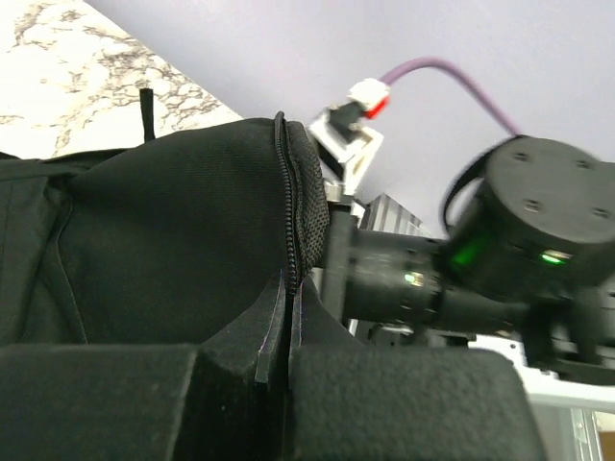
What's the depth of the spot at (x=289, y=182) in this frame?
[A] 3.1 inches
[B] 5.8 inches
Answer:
[B]
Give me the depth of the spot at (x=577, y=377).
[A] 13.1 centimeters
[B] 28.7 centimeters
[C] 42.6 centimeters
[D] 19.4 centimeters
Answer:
[D]
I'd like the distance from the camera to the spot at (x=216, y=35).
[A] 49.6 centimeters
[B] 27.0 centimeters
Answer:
[A]
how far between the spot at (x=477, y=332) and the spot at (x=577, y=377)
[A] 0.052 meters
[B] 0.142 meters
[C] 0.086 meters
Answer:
[A]
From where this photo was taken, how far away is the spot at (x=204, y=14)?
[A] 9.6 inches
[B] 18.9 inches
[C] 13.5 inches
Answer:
[B]
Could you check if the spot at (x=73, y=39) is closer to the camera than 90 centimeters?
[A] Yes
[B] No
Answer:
[A]
